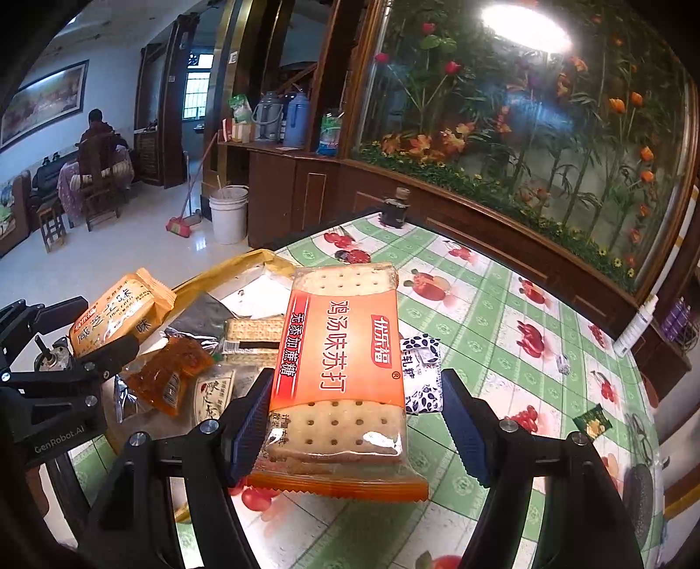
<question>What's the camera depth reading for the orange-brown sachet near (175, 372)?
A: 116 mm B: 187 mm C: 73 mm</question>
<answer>B</answer>
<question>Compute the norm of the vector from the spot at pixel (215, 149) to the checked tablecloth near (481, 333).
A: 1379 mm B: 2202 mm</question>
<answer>B</answer>
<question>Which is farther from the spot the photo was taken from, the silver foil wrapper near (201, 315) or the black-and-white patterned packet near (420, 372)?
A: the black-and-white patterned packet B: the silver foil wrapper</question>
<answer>B</answer>
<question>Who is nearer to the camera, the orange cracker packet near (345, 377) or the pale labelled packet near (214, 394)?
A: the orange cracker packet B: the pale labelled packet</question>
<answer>A</answer>
